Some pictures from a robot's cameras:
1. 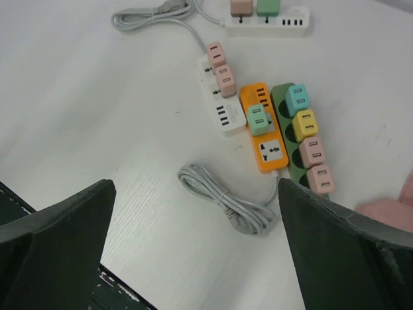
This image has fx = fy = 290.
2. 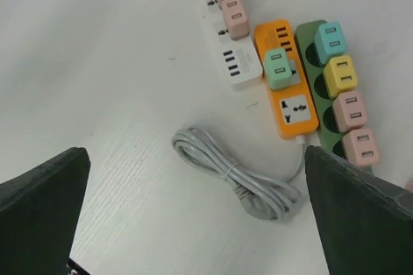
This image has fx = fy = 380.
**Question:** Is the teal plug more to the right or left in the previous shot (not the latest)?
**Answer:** Right.

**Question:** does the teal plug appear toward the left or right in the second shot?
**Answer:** Right.

